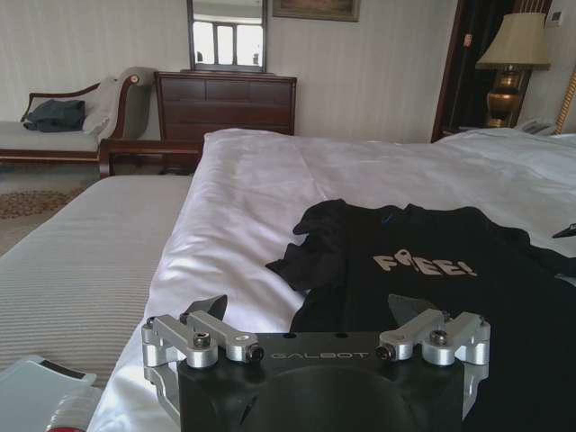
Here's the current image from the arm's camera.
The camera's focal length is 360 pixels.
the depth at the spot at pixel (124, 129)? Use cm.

276.0 centimeters

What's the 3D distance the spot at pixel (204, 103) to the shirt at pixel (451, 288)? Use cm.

285.6 centimeters

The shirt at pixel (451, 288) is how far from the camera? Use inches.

20.0 inches

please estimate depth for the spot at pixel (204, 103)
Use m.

2.976 meters

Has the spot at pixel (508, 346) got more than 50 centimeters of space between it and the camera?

no

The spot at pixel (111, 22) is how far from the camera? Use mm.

3085 millimeters

